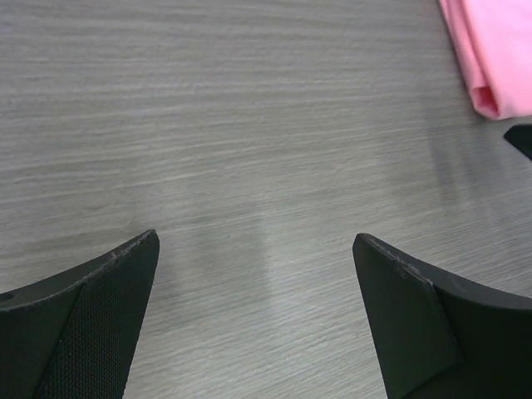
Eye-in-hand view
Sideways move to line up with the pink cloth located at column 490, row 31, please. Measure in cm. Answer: Right by 24.7 cm.
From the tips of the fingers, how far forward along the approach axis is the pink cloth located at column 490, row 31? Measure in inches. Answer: Approximately 11.0 in.
